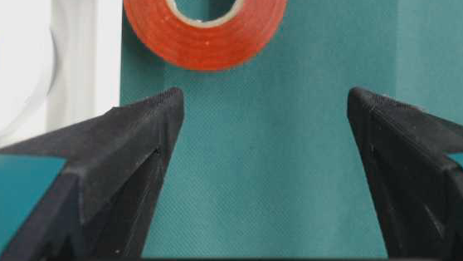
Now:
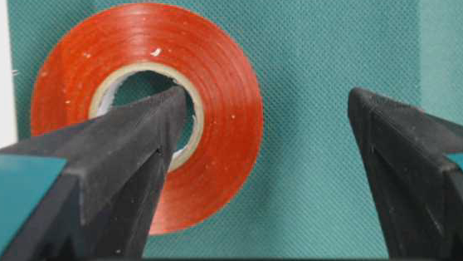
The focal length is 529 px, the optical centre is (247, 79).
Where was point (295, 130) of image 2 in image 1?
[306, 17]
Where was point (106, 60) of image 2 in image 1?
out of view
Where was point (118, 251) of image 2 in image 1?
on the gripper
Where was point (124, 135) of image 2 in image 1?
on the gripper
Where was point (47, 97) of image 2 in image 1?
out of view
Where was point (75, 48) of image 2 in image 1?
out of view
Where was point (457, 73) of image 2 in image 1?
out of view
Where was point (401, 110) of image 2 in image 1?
on the gripper
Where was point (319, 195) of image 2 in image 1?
[321, 65]
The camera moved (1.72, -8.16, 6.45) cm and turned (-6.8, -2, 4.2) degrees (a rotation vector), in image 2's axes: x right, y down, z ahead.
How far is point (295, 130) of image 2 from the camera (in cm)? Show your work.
Same point in image 1: (306, 17)
Lens distortion: small
With the camera's turn undone = (306, 17) rotated by (6.8, 2, -4.2) degrees = (319, -53)
Disparity in y = -53 - 130 = -183 px
Pixels from centre = -53 - 79 = -132 px
Depth = (focal length * move down - pixels from centre * move ahead) / disparity = (529 * (-8.16) - (-132) * 6.45) / (-183) = (-4316.64 - (-851.4)) / (-183) = -3465.24 / (-183) = 18.9 cm
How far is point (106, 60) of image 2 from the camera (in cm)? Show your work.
Same point in image 1: out of view, so can't triangulate
Depth by eye ≈ 16.8 cm
